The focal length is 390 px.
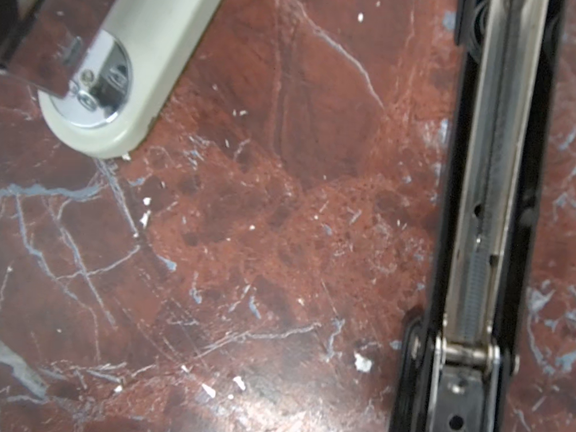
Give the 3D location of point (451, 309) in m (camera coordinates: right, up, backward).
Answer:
(0.039, -0.021, -0.086)

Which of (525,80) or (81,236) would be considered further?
(81,236)

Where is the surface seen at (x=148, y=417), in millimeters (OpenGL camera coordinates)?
(-47, -66, -143)

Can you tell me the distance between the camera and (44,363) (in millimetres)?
157

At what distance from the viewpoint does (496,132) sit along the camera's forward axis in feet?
0.28

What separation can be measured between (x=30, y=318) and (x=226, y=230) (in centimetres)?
7.9

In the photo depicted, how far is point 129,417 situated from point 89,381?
0.02 meters

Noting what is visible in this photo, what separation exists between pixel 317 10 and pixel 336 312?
8.9 centimetres

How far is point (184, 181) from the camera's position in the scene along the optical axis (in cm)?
14.2

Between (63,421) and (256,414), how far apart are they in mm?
72

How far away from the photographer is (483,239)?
3.36 inches

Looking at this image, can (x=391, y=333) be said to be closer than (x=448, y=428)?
No

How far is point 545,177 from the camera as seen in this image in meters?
0.10

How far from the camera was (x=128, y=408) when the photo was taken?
0.14m

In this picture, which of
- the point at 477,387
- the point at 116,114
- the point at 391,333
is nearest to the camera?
the point at 477,387

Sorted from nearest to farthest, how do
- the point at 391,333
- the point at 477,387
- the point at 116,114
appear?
the point at 477,387 → the point at 391,333 → the point at 116,114

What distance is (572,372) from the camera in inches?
3.82

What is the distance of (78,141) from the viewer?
0.15 metres

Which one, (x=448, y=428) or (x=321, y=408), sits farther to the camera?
(x=321, y=408)

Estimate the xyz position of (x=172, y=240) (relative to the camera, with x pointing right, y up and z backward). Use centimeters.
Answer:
(-3.7, -0.9, -14.2)

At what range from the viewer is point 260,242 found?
0.13 m

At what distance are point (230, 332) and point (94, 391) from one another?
5.5 centimetres
